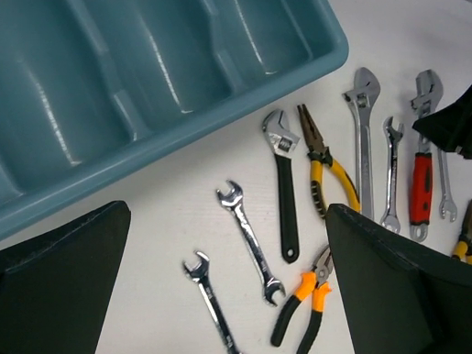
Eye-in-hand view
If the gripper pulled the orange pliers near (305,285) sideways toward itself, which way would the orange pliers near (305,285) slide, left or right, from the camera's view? Left
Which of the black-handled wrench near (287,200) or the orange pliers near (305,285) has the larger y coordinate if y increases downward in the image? The orange pliers
